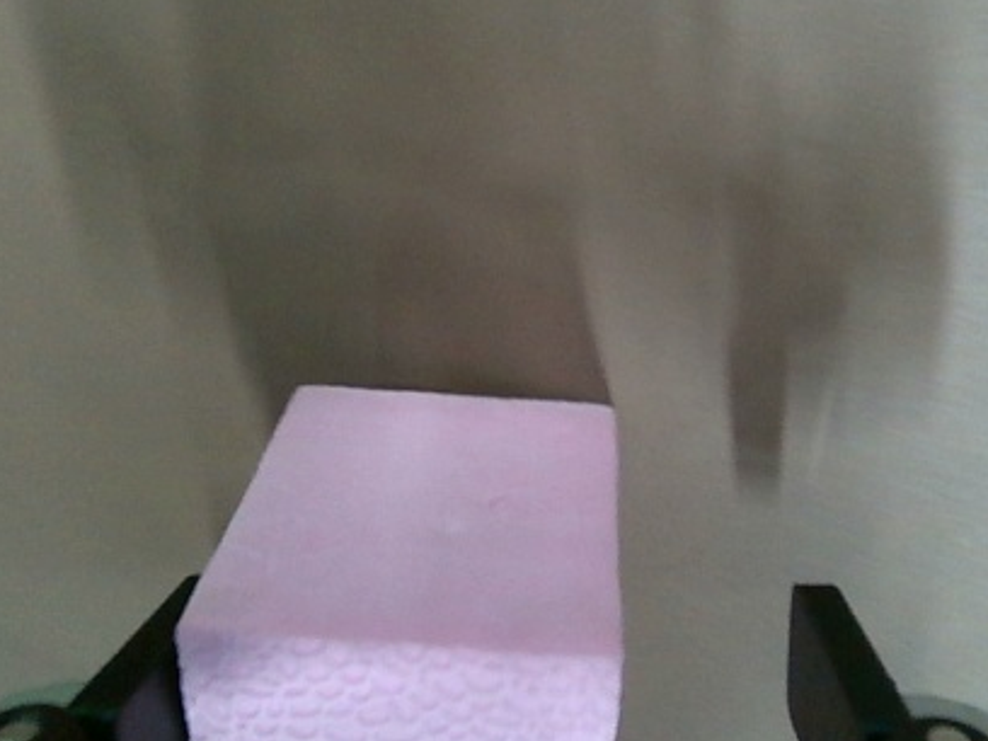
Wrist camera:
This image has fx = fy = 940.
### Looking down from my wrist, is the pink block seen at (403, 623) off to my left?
Yes.

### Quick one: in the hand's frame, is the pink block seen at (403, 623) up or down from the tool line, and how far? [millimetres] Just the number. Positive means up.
21

